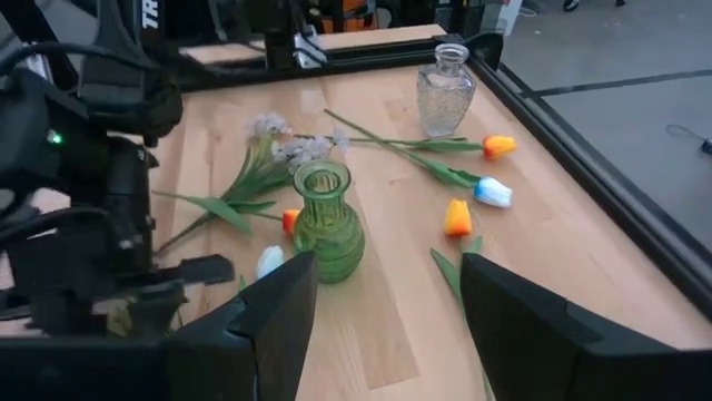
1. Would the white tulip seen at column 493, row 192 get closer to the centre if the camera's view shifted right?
yes
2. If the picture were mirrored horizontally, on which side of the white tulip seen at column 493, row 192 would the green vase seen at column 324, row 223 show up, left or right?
right
